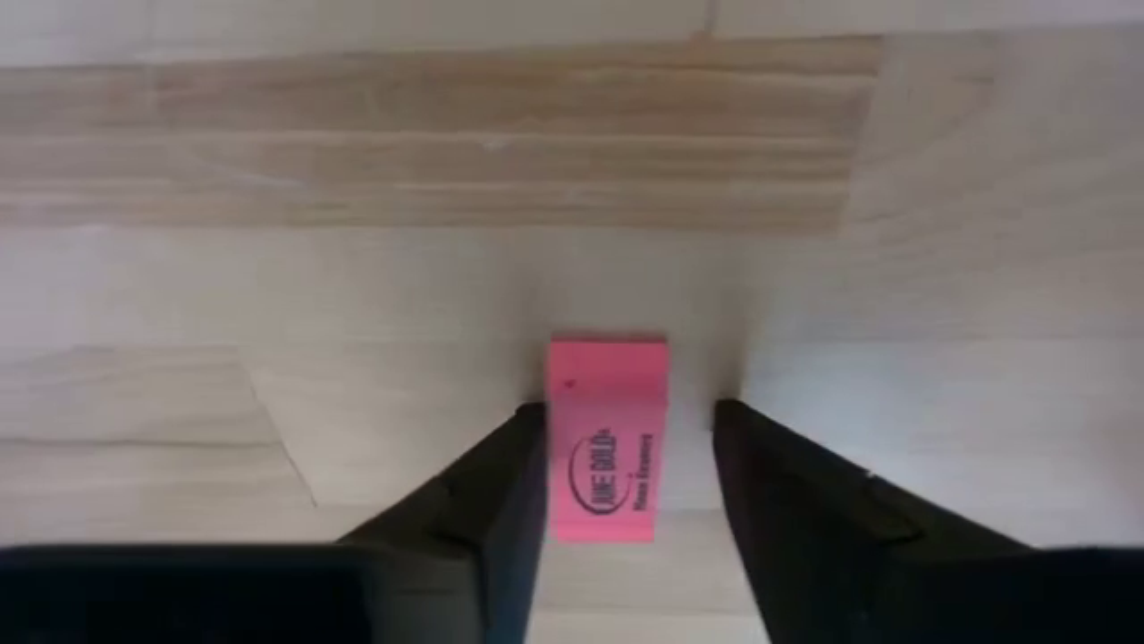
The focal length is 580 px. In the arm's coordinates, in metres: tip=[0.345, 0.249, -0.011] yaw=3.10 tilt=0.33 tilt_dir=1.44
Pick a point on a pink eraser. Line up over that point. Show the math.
Pink eraser: at (608, 430)
Where the gripper would land: (630, 423)
Error right in the image ≈ -0.004 m
Error up in the image ≈ 0.008 m
Image right, in the arm's axes = (cos(yaw), sin(yaw)) = (cos(3.10), sin(3.10)) = (-0.999, 0.042)
Image up, in the arm's axes = (-sin(yaw), cos(yaw)) = (-0.042, -0.999)
Move = error right * image right + error up * image up = -0.004 * (-0.999, 0.042) + 0.008 * (-0.042, -0.999) = (0.004, -0.008) m
New position = tip + move = (0.345, 0.249) + (0.004, -0.008) = (0.349, 0.241) m
Length of the move = sqrt(0.004^2 + (-0.008)^2) = 0.009 m
Lined up to begin with (within 0.02 m)? 0.009 < 0.02, so yes
